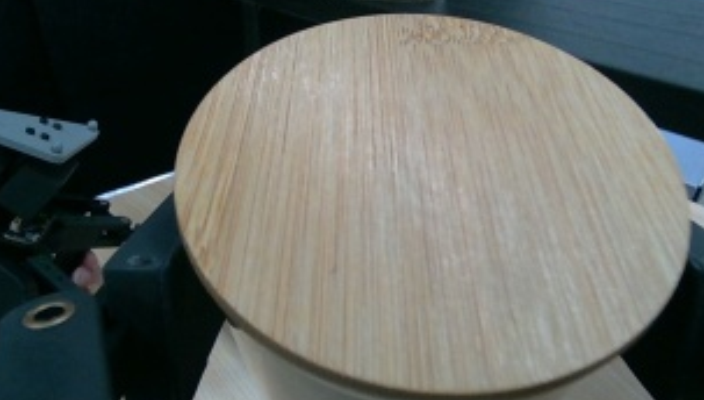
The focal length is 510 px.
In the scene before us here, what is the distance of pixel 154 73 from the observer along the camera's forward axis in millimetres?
1216

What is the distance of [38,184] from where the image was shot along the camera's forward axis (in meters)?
0.26

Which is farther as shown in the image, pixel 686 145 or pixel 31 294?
pixel 686 145

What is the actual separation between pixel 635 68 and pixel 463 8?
0.09m

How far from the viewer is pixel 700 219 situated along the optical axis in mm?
484

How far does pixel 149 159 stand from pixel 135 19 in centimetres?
35.7

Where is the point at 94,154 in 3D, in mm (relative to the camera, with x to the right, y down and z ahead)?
(-617, -110, 1208)

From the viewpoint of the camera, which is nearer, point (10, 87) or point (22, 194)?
point (22, 194)

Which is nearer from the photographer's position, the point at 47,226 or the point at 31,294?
the point at 31,294

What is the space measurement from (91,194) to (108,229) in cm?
104.7

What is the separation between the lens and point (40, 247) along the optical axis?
0.28m

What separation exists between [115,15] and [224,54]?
29.0cm

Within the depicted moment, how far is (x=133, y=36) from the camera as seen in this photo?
114.2 cm

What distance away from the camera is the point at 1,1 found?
94.6 centimetres

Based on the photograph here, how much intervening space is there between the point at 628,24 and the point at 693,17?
4.9cm

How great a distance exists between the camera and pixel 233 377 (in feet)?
1.03

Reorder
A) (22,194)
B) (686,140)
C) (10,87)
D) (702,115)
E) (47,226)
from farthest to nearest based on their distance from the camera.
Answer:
(686,140)
(10,87)
(47,226)
(22,194)
(702,115)

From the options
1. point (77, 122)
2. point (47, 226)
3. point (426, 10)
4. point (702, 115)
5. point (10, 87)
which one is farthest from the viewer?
point (77, 122)

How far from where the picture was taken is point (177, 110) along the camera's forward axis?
130.2cm

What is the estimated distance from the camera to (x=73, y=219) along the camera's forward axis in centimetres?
31.1

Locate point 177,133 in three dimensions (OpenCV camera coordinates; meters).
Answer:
(-0.460, -0.177, 1.333)

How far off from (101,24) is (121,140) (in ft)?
0.93

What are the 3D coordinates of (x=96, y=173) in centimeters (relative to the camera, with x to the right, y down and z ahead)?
(-62.4, -6.6, 123.5)
